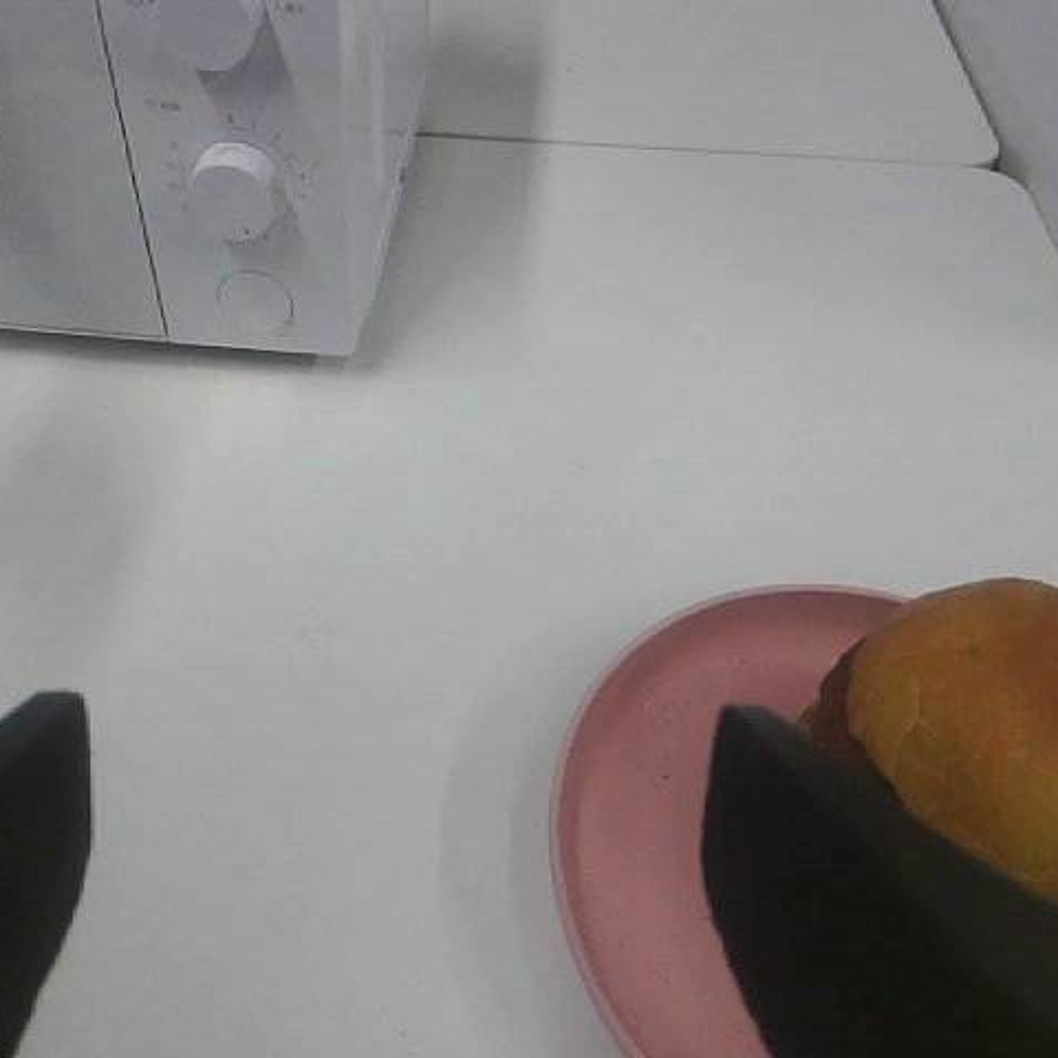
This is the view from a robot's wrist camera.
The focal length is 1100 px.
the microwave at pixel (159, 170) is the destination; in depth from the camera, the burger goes farther
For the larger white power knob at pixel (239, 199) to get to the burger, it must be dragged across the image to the right.
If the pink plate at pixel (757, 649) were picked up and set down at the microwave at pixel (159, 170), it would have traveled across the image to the left.
